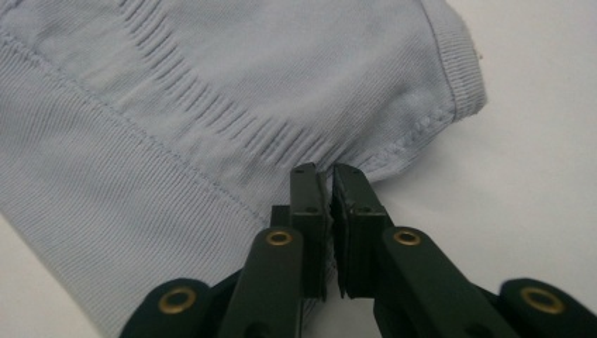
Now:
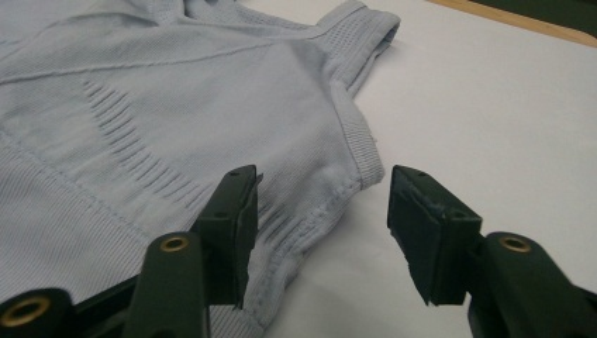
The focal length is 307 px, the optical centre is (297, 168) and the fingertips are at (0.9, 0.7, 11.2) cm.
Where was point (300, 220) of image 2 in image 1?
[370, 155]
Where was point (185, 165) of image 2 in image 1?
[237, 91]
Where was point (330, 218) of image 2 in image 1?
[407, 156]
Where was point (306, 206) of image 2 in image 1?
[379, 140]
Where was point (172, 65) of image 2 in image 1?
out of view
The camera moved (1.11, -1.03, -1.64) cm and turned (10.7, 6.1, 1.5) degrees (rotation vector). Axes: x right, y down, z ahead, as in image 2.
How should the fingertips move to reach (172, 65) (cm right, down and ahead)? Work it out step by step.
Same point in image 1: out of view, so can't triangulate
Estimated depth ≈ 21.9 cm
Right of the camera = (x - centre x) × depth / focal length = (172 - 297) × 21.9 / 307 = -8.9 cm
Down from the camera = (y - centre y) × depth / focal length = (65 - 168) × 21.9 / 307 = -7.3 cm
Offset = (right, down, depth) - fingertips = (-8.9, -7.3, 21.9) - (0.9, 0.7, 11.2) = (-9.8, -8.0, 10.7) cm
Would closing now pinch that exact spot? no
